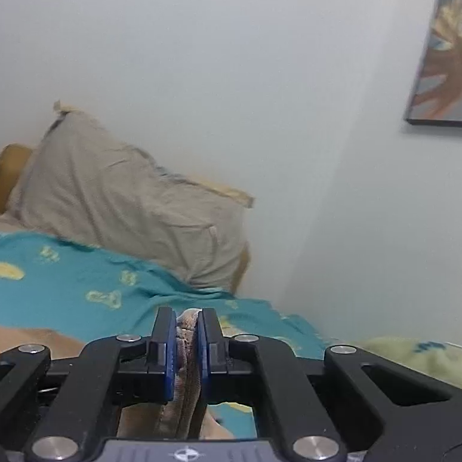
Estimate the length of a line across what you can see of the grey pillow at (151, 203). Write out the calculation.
True size: about 69.2 cm
Endpoints: (28, 161), (244, 236)
Size in the image = sqrt((244 - 28)^2 + (236 - 161)^2) = 229 px
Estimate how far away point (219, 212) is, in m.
1.38
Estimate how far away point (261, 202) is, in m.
1.57
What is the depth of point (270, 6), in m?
1.47
